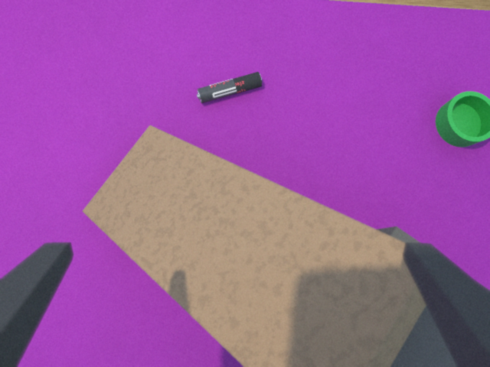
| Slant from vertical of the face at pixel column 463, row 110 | 90 degrees |
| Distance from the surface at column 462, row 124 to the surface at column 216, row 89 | 17.5 cm |
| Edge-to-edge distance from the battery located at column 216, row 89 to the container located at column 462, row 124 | 12.5 cm |
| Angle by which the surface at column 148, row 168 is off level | 40 degrees |
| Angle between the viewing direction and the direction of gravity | 10 degrees |
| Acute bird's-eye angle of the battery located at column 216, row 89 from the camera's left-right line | 18 degrees |
